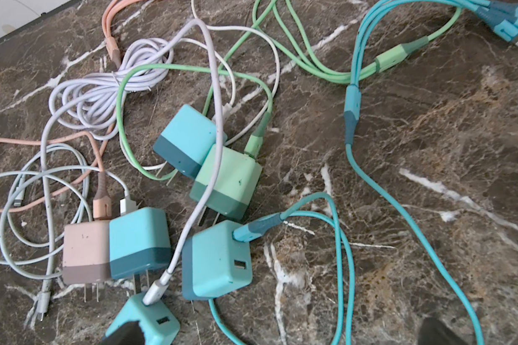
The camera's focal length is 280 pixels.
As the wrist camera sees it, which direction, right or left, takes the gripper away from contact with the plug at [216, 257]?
right
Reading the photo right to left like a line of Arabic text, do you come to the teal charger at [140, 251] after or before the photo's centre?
after
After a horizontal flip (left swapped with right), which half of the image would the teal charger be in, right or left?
right
